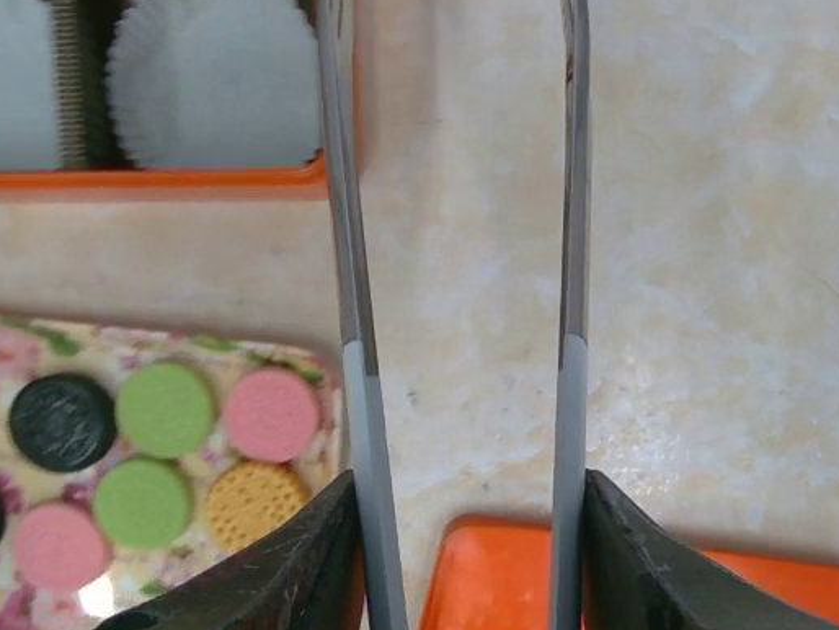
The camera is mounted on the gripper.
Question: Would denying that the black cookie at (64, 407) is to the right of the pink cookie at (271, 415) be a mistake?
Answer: no

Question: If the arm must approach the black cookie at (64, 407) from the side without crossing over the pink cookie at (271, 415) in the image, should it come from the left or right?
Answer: left

